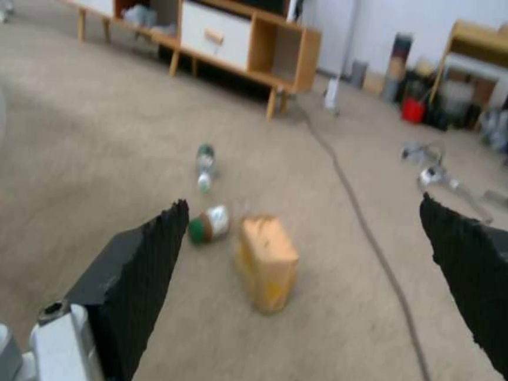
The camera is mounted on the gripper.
For the tan box at (x=265, y=251), is its width over 19 cm? True or false? Answer: False.
What's the range from the camera to the tan box at (x=265, y=251)? I need it in centimetres. Answer in a sentence. Answer: Its depth is about 54.9 cm.
